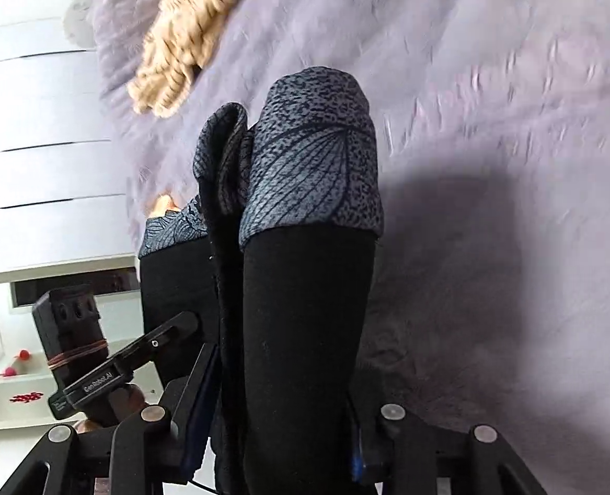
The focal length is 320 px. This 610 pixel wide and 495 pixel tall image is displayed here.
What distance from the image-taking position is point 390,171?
6.85 inches

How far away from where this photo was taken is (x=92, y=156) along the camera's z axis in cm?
155.5

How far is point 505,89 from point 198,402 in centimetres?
17.1

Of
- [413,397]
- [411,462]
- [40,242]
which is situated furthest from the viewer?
[40,242]

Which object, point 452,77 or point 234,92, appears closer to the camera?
point 452,77

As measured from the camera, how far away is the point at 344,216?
0.260ft

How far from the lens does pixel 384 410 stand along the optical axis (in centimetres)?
7.8

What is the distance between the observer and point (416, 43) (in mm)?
149

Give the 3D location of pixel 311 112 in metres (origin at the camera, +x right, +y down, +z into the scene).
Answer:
(0.002, -0.038, 0.085)

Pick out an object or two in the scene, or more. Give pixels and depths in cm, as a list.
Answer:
- beige striped cloth (195, 9): 38.2 cm

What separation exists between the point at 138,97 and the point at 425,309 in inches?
32.02

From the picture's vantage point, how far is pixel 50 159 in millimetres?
1398

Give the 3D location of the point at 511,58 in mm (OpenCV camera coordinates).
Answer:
(96, -87, 106)

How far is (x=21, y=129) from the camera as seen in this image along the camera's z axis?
1.276 m

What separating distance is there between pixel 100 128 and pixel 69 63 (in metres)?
0.572

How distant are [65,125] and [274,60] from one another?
189.0cm

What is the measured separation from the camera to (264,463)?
8.1 cm

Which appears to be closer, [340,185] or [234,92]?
[340,185]
